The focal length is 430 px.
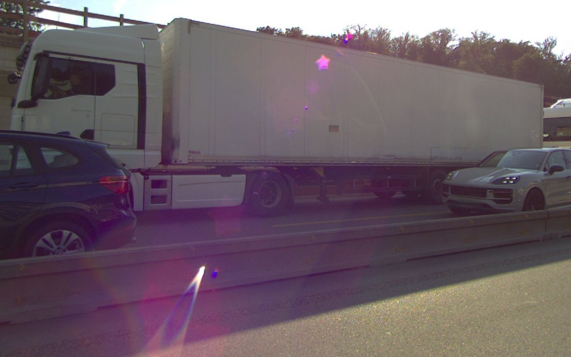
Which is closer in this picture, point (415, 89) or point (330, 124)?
point (330, 124)

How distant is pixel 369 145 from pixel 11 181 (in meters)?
8.61

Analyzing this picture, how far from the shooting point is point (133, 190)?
5.02 m

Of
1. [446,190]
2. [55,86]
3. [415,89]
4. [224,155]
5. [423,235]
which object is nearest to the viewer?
[423,235]

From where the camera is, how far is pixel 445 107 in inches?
506

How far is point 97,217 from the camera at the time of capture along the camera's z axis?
5014mm

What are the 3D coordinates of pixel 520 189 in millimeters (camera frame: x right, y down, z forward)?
(5109, 215, 9430)

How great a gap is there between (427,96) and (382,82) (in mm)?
1841

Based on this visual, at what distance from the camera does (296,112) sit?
996 centimetres

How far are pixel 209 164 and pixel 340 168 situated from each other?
136 inches

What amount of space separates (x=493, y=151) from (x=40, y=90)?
10.8 meters

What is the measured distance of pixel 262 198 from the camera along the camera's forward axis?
9975 millimetres

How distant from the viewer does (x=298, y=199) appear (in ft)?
41.2

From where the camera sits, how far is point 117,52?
25.8ft

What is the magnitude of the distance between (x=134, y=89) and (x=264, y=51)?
118 inches

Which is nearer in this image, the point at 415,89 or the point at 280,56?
the point at 280,56

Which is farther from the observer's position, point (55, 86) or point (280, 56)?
point (280, 56)

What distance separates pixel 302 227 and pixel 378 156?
4.14m

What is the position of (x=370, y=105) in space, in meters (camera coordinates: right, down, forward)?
(2.23, -1.85, 11.21)

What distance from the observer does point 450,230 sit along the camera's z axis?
21.9 feet

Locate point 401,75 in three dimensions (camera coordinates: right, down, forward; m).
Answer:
(3.21, -2.73, 11.76)

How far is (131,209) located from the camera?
16.3 feet

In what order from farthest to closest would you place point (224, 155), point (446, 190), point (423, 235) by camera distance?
1. point (446, 190)
2. point (224, 155)
3. point (423, 235)
